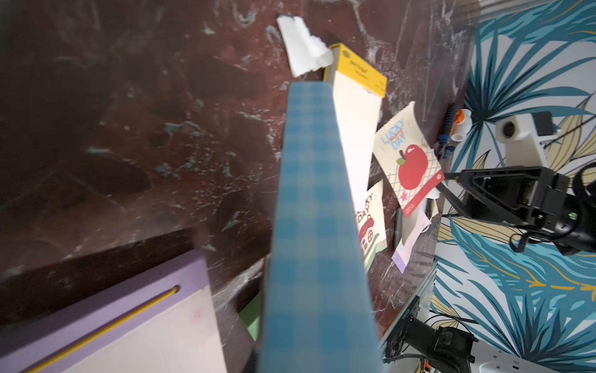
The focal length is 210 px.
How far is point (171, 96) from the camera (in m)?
0.113
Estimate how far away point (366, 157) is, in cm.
24.6
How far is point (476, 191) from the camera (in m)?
0.255
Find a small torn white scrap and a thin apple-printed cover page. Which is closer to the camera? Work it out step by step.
Small torn white scrap: pixel (309, 53), depth ≈ 17.1 cm
Thin apple-printed cover page: pixel (404, 154), depth ≈ 30.5 cm
Compare the depths: 17.1 < 30.5
Closer: small torn white scrap
